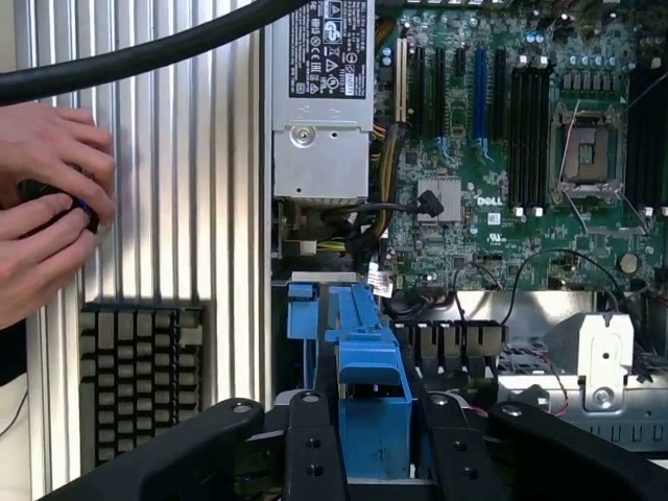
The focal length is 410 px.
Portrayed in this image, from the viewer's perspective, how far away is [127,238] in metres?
0.438

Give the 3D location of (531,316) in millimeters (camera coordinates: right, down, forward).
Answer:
(218, 68, 449)

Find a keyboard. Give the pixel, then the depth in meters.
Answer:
(142,376), 0.412 meters

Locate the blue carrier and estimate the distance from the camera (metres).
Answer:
[371,360], 0.120 metres

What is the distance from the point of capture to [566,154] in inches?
16.62

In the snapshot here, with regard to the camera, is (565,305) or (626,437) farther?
(565,305)

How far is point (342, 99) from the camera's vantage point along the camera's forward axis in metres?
0.268

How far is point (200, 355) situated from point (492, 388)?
0.283 m

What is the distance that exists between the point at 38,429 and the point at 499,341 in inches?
19.28

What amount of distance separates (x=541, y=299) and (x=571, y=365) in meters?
0.100

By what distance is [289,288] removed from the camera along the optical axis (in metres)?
0.281

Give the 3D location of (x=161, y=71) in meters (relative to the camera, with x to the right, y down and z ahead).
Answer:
(-0.181, -0.193, 0.428)

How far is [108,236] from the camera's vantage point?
43.6 cm

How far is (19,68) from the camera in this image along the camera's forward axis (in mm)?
420

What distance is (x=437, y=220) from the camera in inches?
16.52

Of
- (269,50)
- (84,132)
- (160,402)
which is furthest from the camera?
(160,402)

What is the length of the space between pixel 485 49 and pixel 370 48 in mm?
212

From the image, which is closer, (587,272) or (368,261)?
(368,261)

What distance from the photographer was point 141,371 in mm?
409
